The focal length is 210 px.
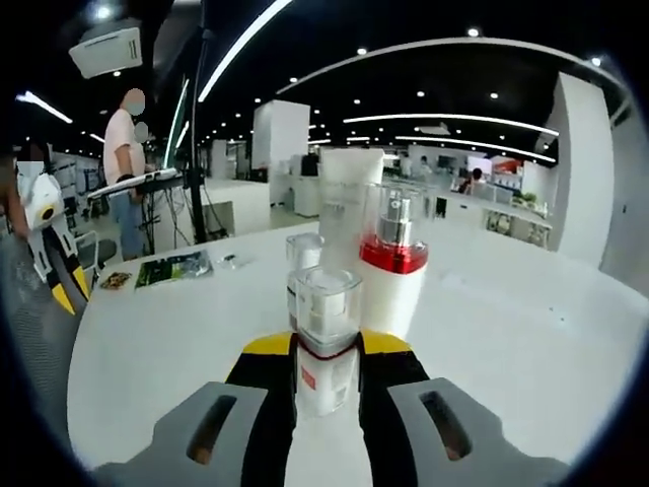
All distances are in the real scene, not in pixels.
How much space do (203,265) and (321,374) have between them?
35.0 cm

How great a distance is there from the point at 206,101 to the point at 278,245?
523.2 centimetres

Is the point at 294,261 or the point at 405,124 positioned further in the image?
the point at 405,124

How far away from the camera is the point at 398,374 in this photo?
2.54 inches

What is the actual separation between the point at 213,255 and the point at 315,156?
3620mm

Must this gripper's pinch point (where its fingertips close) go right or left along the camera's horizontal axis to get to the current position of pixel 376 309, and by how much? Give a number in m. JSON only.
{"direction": "right", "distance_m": 0.019}

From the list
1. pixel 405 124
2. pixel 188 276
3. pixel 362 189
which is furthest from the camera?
pixel 405 124

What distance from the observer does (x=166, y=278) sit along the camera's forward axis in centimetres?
29.2

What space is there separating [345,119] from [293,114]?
1.63 m

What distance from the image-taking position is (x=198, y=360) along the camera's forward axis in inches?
6.33

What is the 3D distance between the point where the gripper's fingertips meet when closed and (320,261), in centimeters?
5.0

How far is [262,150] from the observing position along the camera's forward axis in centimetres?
429.7

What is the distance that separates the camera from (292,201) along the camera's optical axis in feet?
14.43

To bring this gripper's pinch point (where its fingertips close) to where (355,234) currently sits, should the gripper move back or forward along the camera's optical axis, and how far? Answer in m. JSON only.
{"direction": "forward", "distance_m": 0.020}

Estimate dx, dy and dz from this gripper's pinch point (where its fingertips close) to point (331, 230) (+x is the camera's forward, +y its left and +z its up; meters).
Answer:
(0.032, 0.008, 0.061)

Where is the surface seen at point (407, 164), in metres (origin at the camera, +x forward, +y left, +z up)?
(5.090, -2.104, 1.924)

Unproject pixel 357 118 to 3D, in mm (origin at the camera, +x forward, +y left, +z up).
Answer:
(4998, -819, 3183)

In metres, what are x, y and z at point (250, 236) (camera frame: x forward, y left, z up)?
(0.527, 0.193, 0.004)

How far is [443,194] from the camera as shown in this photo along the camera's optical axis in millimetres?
2387

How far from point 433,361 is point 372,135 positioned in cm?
592.4

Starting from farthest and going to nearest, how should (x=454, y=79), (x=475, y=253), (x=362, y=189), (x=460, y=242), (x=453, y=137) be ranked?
(x=453, y=137), (x=454, y=79), (x=460, y=242), (x=475, y=253), (x=362, y=189)

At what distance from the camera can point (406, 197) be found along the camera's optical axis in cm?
11.3

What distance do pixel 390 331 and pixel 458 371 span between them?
0.399 feet

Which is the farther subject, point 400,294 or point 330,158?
point 330,158

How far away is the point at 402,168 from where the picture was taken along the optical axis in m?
5.20

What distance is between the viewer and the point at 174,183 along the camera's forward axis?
1.692 feet

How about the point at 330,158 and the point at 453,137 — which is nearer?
the point at 330,158
